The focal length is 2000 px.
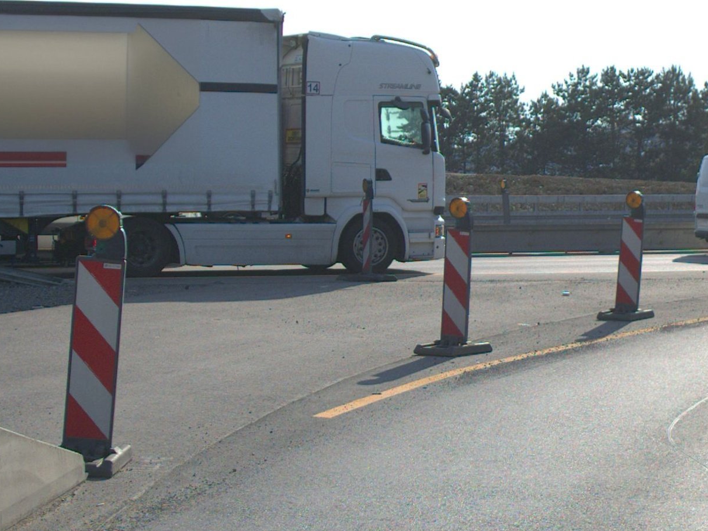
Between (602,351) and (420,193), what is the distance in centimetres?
1209

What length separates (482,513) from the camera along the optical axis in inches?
409

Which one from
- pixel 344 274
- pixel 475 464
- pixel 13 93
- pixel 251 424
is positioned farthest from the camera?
pixel 344 274

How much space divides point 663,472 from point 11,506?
15.0 ft

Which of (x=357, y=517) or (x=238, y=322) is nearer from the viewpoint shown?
(x=357, y=517)

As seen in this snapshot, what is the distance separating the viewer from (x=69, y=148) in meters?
29.3

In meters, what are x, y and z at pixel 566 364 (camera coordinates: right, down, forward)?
(1.95, 0.90, 18.36)

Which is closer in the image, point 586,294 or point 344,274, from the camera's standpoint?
point 586,294

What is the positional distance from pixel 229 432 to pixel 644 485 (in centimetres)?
310

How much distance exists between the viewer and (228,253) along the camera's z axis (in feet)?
99.8

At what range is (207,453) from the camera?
1233 cm

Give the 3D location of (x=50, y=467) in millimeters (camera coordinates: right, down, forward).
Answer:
(-1481, 977, 9807)

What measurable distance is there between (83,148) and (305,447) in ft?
56.6

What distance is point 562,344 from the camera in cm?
2025

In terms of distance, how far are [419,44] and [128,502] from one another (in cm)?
2190

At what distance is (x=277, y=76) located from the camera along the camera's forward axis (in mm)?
30526

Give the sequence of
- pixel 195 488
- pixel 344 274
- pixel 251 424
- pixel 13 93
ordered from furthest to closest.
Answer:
pixel 344 274 > pixel 13 93 > pixel 251 424 > pixel 195 488

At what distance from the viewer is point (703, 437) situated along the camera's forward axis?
13695 millimetres

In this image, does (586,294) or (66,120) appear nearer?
(586,294)

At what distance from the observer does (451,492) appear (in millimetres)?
11072

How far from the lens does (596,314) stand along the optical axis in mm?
24117

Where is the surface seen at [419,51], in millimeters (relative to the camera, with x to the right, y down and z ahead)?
(1037, -3366, 31603)

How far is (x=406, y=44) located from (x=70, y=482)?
72.0 ft
